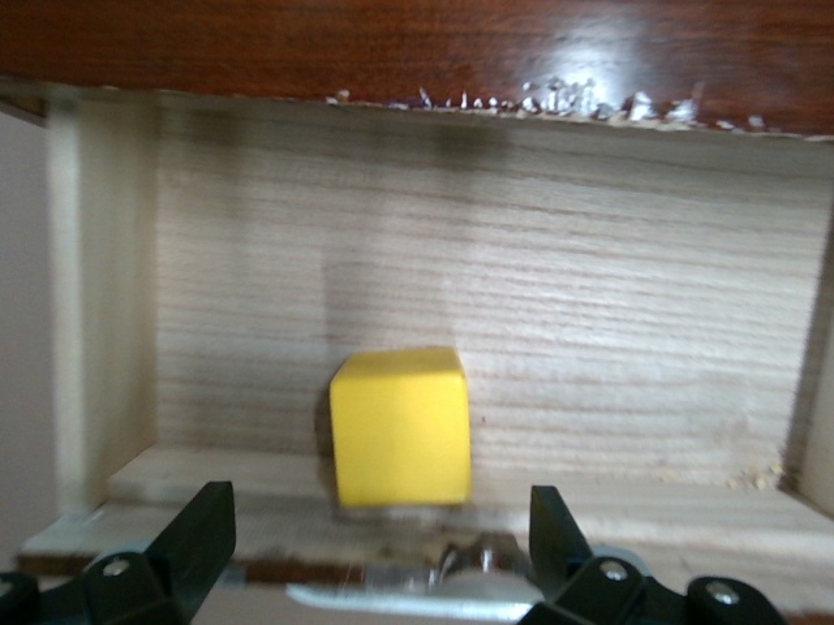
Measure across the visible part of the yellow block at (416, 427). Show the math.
Real size ≈ 4.9 cm
Opposite edges: (333, 432), (469, 424)
Apparent size = √((469 - 333)² + (432 - 424)²) = 136 px
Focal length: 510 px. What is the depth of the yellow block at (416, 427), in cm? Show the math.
Depth = focal length × real size / apparent size = 510 × 4.9 / 136 = 18.4 cm
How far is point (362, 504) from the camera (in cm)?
18.7
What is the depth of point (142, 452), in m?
0.224
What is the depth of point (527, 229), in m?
0.223
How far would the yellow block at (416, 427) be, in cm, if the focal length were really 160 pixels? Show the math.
Depth = focal length × real size / apparent size = 160 × 4.9 / 136 = 5.8 cm
